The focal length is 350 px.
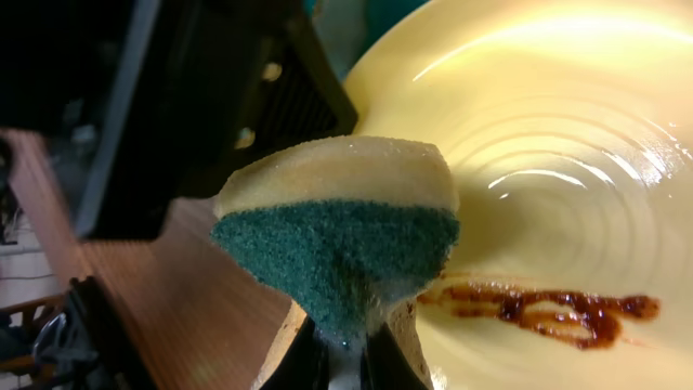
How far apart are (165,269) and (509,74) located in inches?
11.29

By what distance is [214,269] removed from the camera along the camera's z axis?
0.842 feet

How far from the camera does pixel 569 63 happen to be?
13.2 cm

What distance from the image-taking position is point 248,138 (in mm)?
107

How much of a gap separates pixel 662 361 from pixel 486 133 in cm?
9.7

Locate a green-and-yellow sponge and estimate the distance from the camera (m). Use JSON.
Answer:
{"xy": [337, 238], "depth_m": 0.068}

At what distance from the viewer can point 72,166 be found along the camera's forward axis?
3.00 inches

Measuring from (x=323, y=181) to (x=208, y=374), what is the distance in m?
0.243

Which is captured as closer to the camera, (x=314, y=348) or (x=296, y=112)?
(x=314, y=348)

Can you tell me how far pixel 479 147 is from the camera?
14.9cm

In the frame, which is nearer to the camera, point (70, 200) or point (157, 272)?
point (70, 200)

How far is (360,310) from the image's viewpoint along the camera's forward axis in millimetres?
70

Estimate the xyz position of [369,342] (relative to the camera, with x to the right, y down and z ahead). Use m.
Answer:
(0.005, 0.030, 0.070)

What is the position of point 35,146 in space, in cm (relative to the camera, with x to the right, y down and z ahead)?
(-43.3, -6.6, 48.8)

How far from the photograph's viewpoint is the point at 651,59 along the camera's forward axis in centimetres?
11.9

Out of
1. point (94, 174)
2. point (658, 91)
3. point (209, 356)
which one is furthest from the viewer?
point (209, 356)

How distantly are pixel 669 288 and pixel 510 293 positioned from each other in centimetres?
4.9

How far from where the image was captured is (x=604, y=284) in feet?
0.413
